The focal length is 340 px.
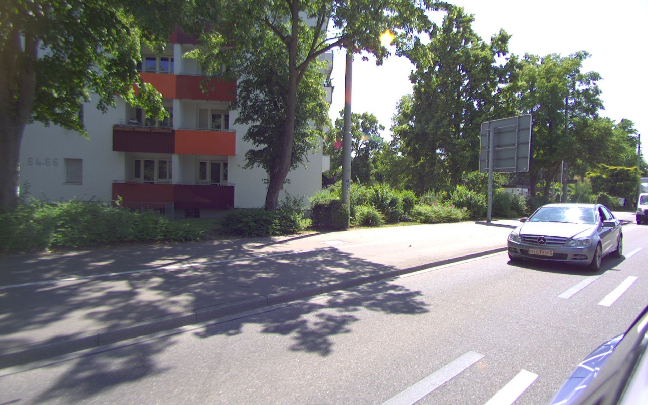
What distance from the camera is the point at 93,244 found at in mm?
7621

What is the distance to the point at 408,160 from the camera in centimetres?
3946

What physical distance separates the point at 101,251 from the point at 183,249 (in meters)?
1.60

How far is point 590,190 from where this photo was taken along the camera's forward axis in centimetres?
4380

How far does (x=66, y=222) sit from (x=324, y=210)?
7.70m

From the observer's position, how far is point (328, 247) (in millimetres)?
8554

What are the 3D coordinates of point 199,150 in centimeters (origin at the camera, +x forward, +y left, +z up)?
(1686, 606, 232)

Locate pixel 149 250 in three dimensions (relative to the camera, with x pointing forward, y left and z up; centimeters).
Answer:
(742, 378, -110)

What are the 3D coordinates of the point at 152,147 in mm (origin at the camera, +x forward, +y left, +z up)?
(16637, 8286, 2435)

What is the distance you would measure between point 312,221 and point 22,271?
29.2 ft

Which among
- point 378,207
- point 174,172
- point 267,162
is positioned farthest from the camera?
point 174,172

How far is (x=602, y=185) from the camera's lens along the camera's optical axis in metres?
49.2

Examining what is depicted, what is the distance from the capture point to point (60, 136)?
653 inches

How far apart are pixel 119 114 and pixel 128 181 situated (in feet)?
10.9

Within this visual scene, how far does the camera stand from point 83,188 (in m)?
16.7

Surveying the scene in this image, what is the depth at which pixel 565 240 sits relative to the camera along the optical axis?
7.30 m

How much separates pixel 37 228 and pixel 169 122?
33.3ft

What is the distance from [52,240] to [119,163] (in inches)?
432

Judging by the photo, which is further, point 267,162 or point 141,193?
point 141,193

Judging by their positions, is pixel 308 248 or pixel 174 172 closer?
pixel 308 248

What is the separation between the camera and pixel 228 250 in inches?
305

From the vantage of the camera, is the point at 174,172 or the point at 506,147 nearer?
the point at 174,172

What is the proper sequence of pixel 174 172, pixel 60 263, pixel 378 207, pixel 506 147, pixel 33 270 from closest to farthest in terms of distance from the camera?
pixel 33 270
pixel 60 263
pixel 378 207
pixel 174 172
pixel 506 147
